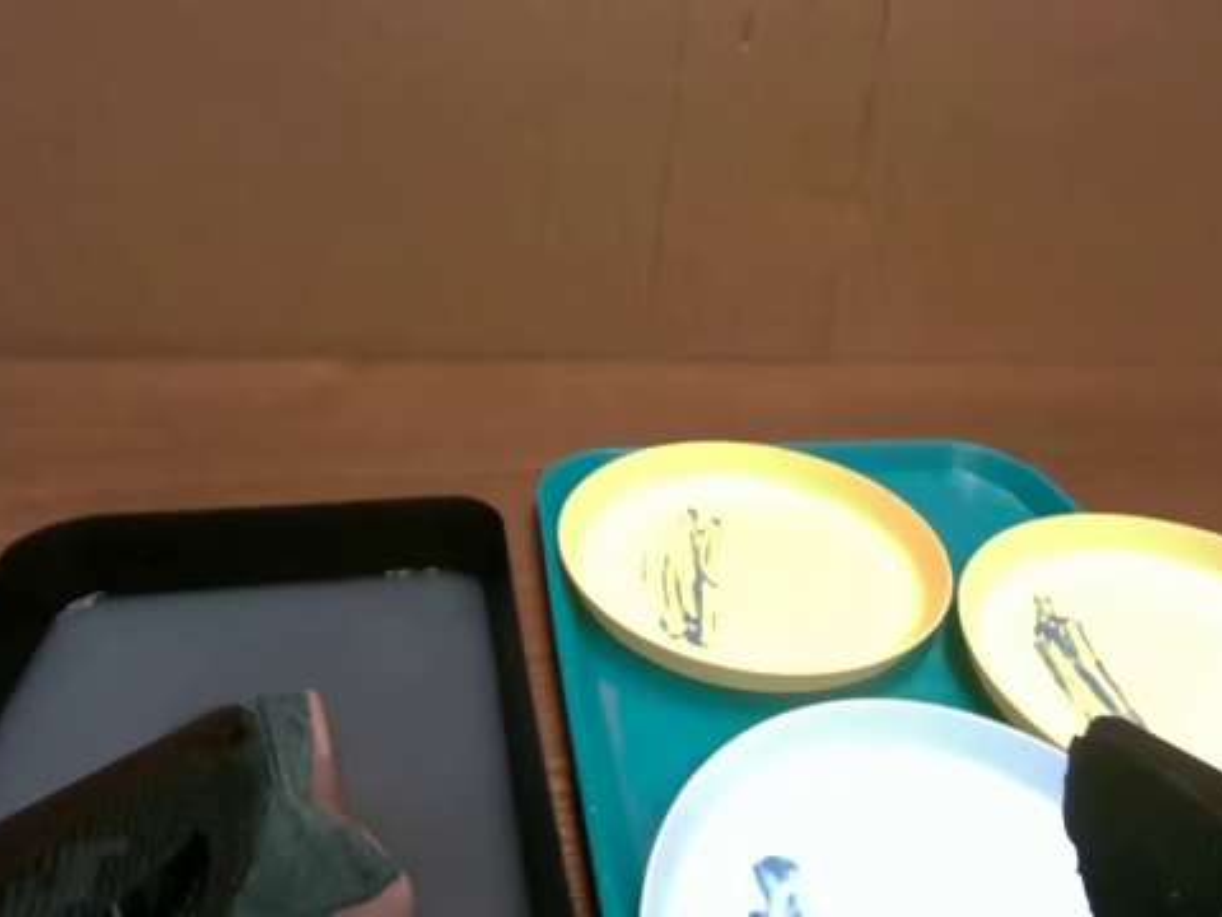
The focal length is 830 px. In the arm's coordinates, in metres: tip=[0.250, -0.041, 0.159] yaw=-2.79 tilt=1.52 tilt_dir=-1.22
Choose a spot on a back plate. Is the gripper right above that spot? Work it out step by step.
Back plate: at (742, 561)
Spot straight below the gripper: below the image
Error right in the image ≈ 0.052 m
Error up in the image ≈ 0.270 m
Image right, in the arm's axes = (cos(yaw), sin(yaw)) = (cos(-2.79), sin(-2.79)) = (-0.939, -0.344)
Image up, in the arm's axes = (-sin(yaw), cos(yaw)) = (0.344, -0.939)
Move = error right × image right + error up × image up = 0.052 × (-0.939, -0.344) + 0.270 × (0.344, -0.939) = (0.044, -0.271) m
Goal = tip + move = (0.250, -0.041) + (0.044, -0.271) = (0.294, -0.312) m
Distance to move = √(0.044² + (-0.271)²) = 0.275 m
Lined up (within 0.02 m)? 0.275 ≥ 0.02, so no
